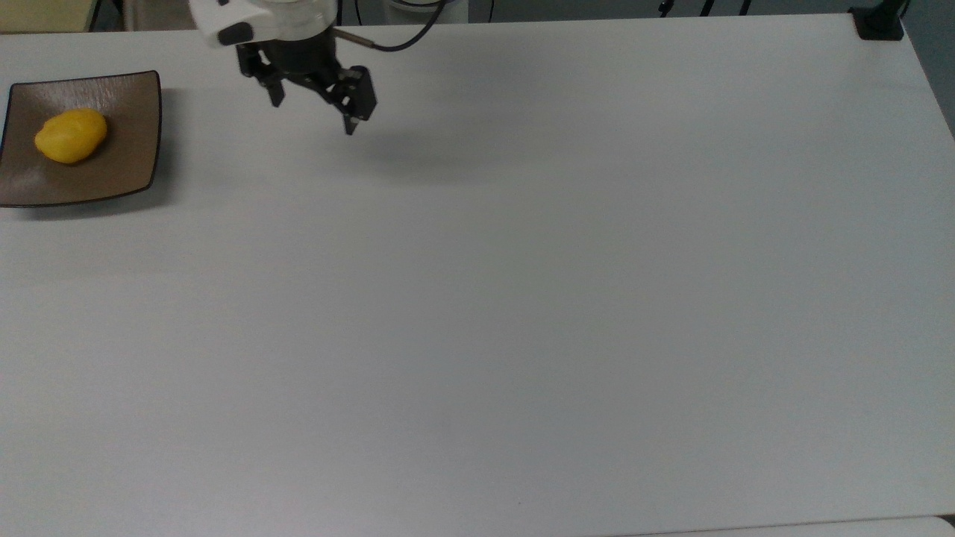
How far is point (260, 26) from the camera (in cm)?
59.2
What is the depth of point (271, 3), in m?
0.57
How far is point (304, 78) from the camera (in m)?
0.69
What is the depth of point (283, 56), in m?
0.65
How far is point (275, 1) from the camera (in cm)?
57.1
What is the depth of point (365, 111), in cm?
72.6
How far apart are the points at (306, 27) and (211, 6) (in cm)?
8.2
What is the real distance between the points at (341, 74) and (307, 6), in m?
0.11
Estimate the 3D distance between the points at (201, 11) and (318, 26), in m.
0.10
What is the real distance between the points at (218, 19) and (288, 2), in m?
0.06
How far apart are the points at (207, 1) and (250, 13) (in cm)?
4.5
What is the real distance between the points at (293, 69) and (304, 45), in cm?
3.6
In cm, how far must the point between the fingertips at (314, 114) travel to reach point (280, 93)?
4.5
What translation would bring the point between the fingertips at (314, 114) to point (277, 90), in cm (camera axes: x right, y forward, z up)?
-3.8, -1.7, 2.4
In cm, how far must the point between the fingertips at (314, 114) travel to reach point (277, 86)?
5.0
